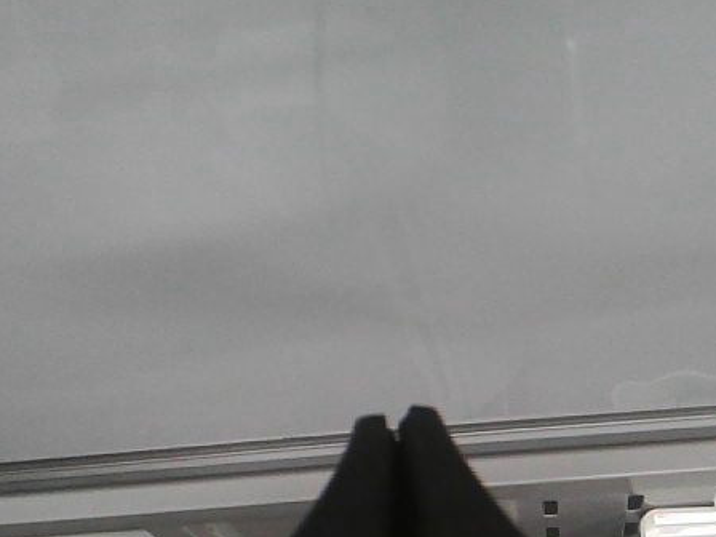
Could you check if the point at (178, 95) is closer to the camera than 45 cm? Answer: yep
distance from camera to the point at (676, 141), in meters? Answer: roughly 0.208 m
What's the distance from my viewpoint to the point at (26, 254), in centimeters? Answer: roughly 23.5 cm
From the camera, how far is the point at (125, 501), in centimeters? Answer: roughly 35.8 cm
